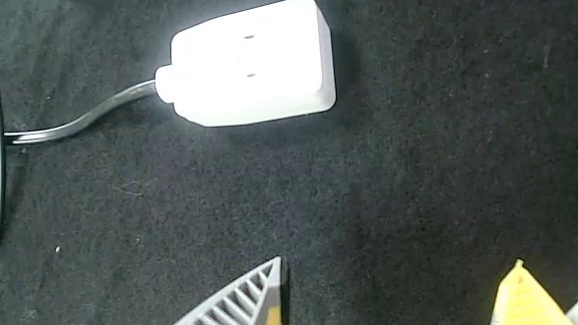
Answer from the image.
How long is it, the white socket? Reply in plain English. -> The estimate for the length of the white socket is 0.051 m.
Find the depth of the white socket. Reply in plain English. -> The depth of the white socket is 0.116 m.
